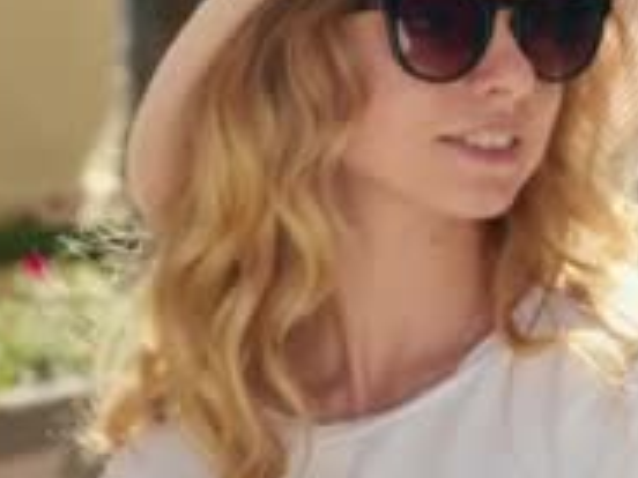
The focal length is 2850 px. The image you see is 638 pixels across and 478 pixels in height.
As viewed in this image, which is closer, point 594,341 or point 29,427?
point 594,341

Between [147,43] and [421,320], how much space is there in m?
10.2

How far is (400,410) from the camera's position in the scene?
2195mm

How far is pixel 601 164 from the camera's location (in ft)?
7.86

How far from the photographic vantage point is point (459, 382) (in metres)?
2.18

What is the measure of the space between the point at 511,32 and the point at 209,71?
280 mm

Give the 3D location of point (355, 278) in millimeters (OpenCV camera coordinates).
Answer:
(30, 33, 2332)

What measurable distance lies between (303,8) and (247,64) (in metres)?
0.09

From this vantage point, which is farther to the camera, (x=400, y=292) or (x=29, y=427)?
(x=29, y=427)

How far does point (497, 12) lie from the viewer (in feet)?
7.30

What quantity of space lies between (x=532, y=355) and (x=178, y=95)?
0.41 meters

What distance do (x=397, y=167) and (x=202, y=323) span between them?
0.80 ft

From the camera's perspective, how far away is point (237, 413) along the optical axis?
226 cm

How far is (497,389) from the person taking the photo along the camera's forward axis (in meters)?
2.18

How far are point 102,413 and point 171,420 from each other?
0.31 feet

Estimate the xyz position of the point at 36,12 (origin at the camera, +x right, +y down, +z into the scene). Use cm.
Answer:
(-112, -90, 1131)

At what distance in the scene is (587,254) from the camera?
2310 millimetres

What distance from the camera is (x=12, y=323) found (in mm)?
6245

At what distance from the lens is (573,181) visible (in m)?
2.36

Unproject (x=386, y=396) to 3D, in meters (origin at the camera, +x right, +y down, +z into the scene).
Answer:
(0.05, 0.13, 2.29)
